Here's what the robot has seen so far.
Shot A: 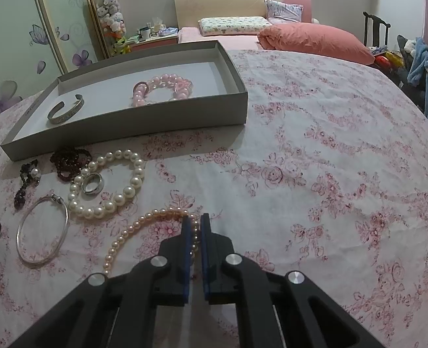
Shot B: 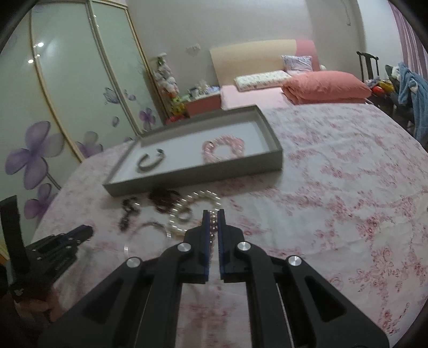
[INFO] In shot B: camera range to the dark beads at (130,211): 24cm
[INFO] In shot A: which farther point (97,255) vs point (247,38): Point (247,38)
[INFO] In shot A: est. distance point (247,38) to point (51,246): 172cm
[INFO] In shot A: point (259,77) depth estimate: 26cm
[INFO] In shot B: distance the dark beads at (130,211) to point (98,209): 10cm
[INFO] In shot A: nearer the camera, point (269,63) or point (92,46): Point (269,63)
